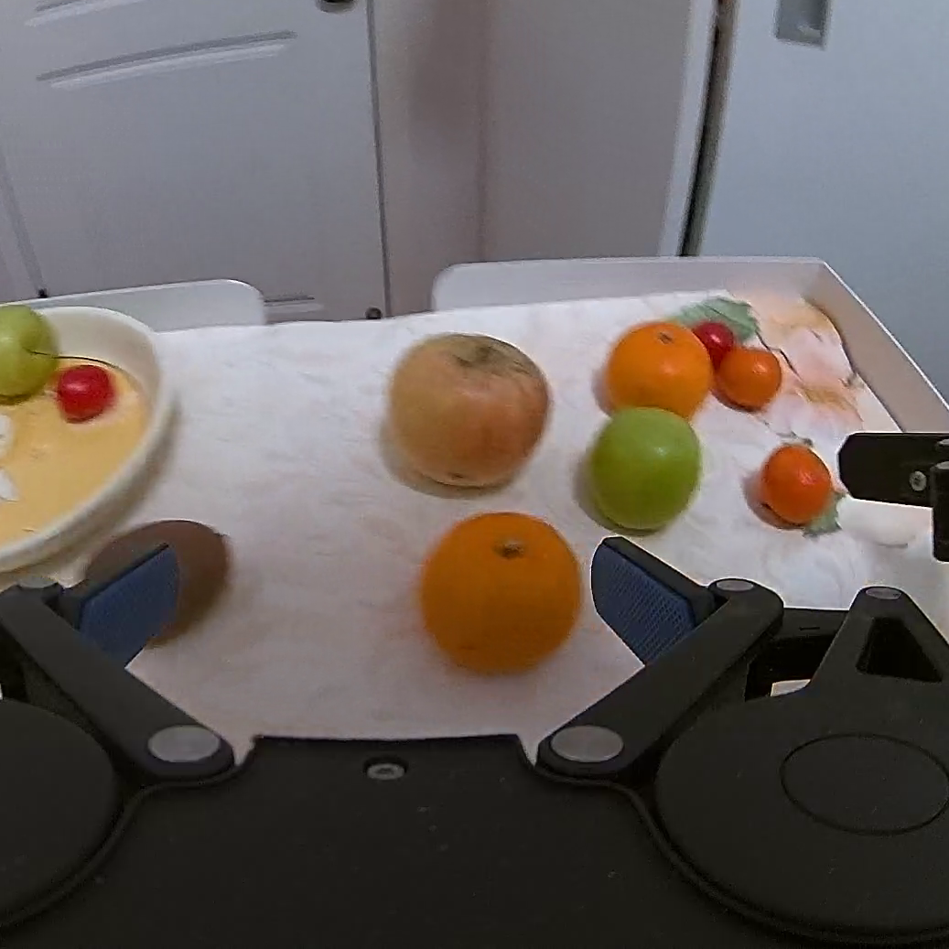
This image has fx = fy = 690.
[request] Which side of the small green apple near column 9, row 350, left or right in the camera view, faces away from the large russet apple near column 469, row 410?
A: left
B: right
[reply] A: left
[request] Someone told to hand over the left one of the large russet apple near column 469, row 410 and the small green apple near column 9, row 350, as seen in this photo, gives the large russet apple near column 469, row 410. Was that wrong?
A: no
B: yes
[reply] B: yes
